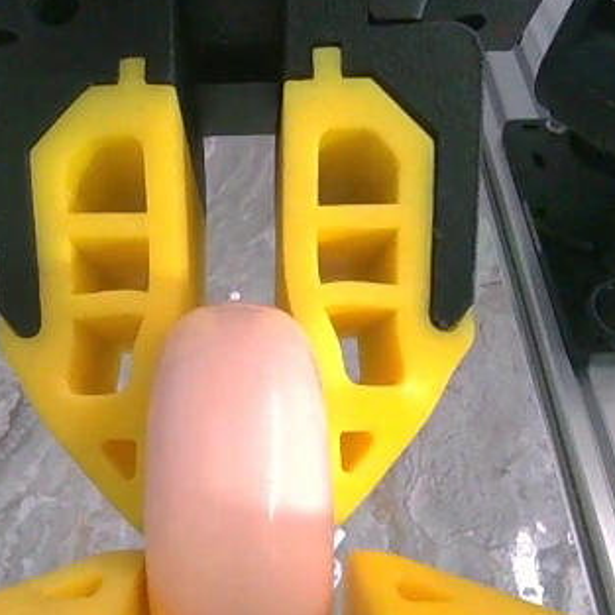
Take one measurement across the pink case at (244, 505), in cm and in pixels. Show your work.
True span ≈ 1.8 cm
Edge pixels: (144, 505), (333, 505)
Span in pixels = 333 - 144 = 189 px
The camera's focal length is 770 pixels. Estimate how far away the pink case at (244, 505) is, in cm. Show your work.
Depth = focal length × true span / span in pixels = 770 × 1.8 / 189 = 7.3 cm
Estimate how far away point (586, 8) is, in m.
0.35
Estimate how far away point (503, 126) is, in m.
0.50
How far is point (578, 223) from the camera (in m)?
0.42
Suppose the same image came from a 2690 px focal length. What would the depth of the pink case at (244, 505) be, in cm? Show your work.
Depth = focal length × true span / span in pixels = 2690 × 1.8 / 189 = 25.6 cm
